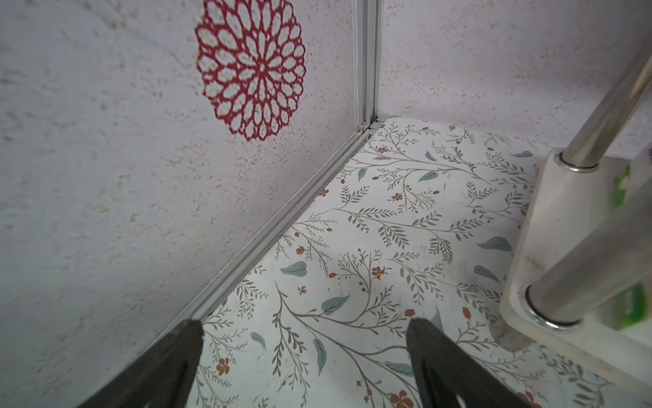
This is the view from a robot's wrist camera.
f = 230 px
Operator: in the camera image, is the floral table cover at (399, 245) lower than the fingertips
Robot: No
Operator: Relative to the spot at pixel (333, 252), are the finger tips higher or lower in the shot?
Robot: Lower
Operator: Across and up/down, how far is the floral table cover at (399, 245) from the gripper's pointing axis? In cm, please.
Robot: Right by 11 centimeters / down by 8 centimeters
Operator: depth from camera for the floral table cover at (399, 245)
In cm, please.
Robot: Approximately 27 centimeters
